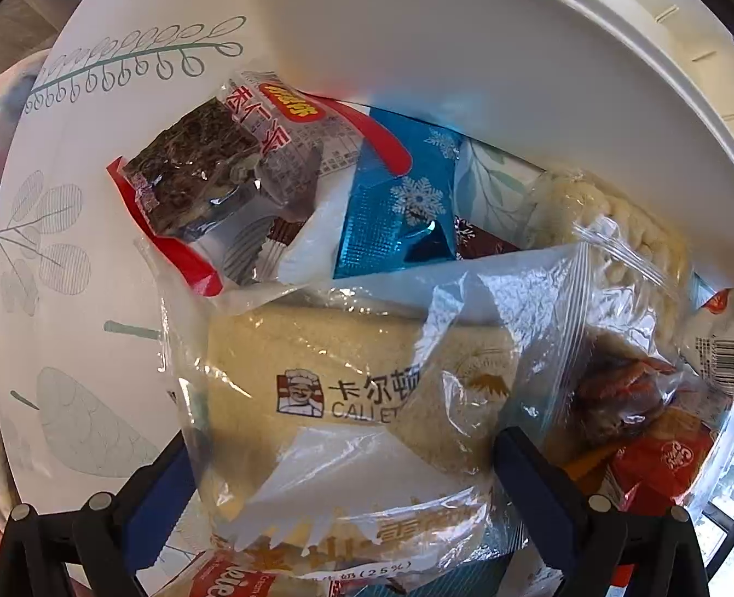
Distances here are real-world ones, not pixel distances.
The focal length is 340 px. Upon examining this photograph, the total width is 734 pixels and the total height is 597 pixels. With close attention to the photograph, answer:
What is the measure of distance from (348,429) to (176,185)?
0.464ft

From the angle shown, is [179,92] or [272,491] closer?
[272,491]

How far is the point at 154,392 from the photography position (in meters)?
0.193

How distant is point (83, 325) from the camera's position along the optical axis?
0.600ft

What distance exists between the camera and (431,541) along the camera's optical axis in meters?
0.099

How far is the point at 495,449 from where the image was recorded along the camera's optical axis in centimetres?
10.4

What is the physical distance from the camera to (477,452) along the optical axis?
0.104 meters

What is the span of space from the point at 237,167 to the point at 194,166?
2.4 cm

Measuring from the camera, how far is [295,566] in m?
0.095

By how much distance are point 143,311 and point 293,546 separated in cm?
17.5

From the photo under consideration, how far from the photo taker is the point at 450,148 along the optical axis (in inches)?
6.75

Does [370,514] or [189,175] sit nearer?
[370,514]

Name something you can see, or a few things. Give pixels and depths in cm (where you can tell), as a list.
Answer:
- white bin [487, 61]: 10.8 cm
- dark seaweed snack [197, 181]: 14.6 cm
- blue foil pack [398, 209]

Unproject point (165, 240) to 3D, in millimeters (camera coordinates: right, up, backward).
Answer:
(-97, 31, -142)

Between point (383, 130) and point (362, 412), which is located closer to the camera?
point (362, 412)

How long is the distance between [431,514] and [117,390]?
0.734 ft

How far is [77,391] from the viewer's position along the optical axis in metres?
0.184

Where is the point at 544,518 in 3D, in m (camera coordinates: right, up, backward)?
(0.049, -0.056, -0.066)
